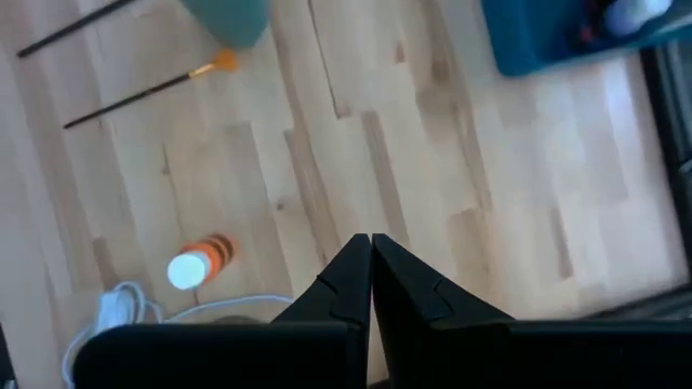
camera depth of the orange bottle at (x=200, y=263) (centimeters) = 26.0
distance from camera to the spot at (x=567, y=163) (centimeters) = 39.3
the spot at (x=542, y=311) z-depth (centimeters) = 38.9
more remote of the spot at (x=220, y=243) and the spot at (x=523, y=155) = spot at (x=523, y=155)
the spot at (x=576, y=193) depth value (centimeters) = 39.4
